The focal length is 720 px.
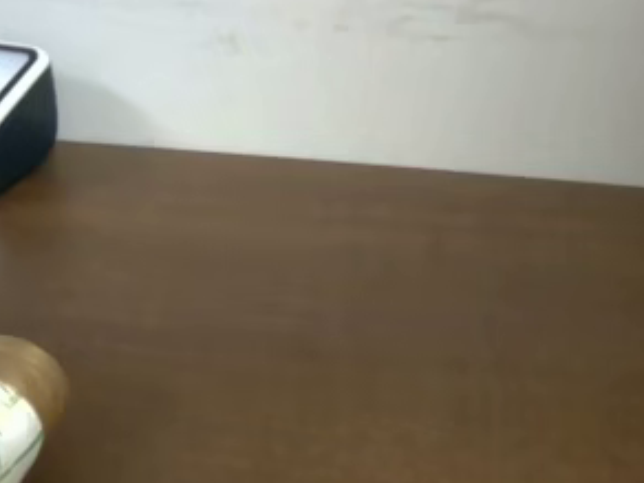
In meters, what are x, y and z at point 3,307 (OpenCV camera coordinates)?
(-0.186, 0.039, 0.412)

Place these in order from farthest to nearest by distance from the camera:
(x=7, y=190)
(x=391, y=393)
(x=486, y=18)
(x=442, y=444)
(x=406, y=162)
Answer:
(x=406, y=162) > (x=486, y=18) > (x=7, y=190) > (x=391, y=393) > (x=442, y=444)

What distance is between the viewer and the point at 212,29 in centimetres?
58.1

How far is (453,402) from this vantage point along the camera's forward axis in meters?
0.369

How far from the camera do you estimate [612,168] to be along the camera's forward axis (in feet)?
2.060

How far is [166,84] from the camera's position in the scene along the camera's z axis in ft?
1.985

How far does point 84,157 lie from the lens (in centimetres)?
60.5

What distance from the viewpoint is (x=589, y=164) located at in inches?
24.66

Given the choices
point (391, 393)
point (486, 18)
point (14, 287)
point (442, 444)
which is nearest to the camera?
point (442, 444)

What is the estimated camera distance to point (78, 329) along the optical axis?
398 mm

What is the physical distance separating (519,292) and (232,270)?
0.613 ft

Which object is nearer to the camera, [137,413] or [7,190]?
[137,413]

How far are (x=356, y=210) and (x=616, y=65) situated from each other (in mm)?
245

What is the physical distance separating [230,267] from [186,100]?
20.6 centimetres

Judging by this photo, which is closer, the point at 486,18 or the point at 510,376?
the point at 510,376

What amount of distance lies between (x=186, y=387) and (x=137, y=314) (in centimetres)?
7.3

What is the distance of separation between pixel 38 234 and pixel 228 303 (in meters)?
0.155

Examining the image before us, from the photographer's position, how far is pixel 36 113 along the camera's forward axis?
0.547 meters

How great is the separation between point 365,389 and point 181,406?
0.308 ft

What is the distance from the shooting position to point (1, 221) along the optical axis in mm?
500

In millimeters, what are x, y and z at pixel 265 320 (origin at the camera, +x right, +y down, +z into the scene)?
(-33, 47, 419)

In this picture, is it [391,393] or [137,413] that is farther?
[391,393]

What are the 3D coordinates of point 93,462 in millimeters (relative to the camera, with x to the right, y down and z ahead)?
(-102, 99, 317)
